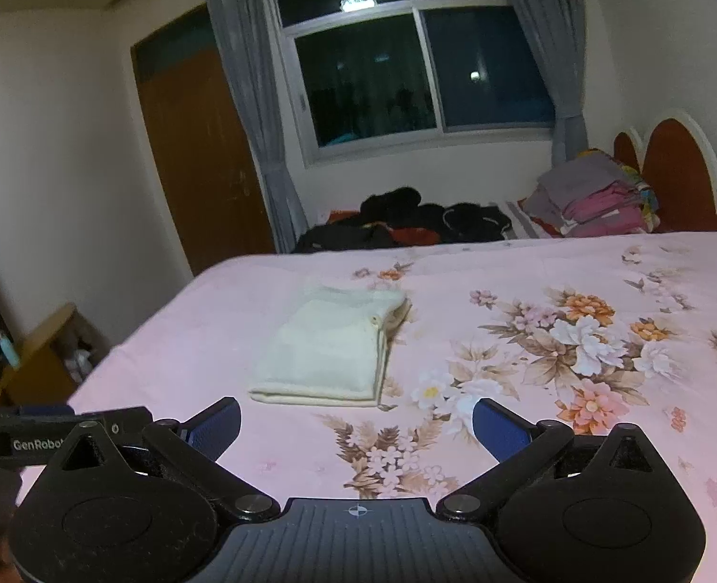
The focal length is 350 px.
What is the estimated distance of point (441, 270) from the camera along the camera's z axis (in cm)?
77.6

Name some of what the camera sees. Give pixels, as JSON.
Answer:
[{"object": "headboard", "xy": [672, 172]}]

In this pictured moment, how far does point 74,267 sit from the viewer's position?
173.1 centimetres

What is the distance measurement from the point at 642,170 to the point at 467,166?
43.76 inches

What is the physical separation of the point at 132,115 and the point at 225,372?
8.857 ft

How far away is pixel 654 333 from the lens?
0.451 metres

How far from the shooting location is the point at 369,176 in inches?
87.85

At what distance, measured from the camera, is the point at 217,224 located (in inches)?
98.89

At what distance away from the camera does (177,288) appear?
2701mm

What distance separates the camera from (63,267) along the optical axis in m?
1.645

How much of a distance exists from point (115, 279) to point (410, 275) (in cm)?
224.8

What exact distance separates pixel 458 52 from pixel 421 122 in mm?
554

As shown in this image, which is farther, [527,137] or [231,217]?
[231,217]

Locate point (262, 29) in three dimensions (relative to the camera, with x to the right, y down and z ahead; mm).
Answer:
(-609, -1685, 1751)

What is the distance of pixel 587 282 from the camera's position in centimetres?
62.0

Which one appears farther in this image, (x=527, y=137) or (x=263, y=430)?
(x=527, y=137)

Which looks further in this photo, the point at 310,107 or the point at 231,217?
the point at 231,217

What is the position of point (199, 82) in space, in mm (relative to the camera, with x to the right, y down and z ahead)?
(-1113, -1497, 2016)
